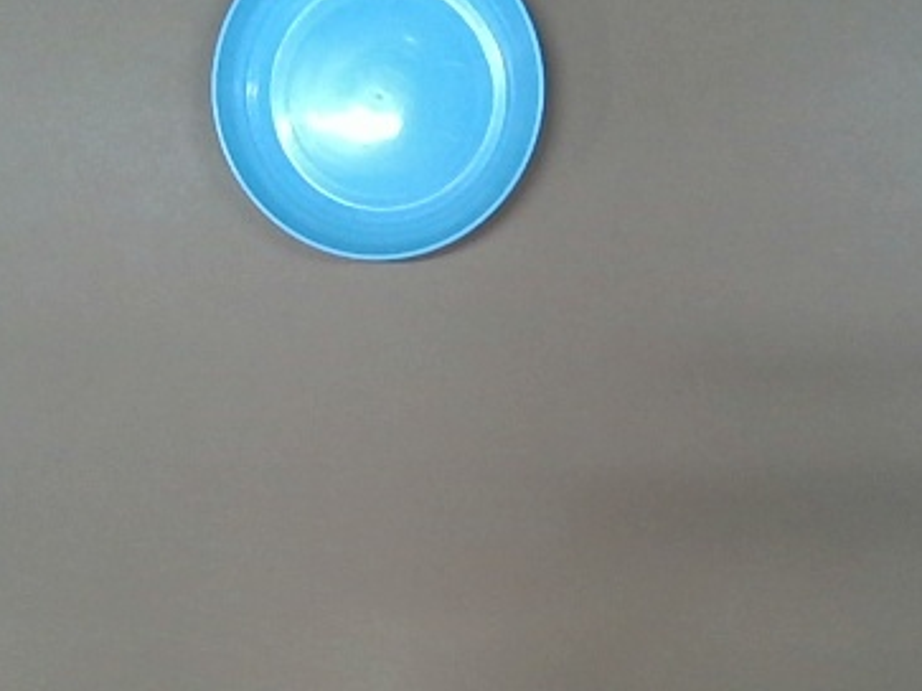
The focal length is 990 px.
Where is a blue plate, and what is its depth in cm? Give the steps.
Position in the image: (379, 74)
Edge pixels: (214, 86), (542, 86)
Size in pixels = 542 − 214 = 328 px
Physical size ≈ 19.6 cm
Distance from the camera = focal length × physical size / size in pixels = 990 × 19.6 / 328 = 59.2 cm
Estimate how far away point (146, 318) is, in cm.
63.7
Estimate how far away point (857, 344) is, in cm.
61.7
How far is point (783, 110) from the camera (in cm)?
59.5
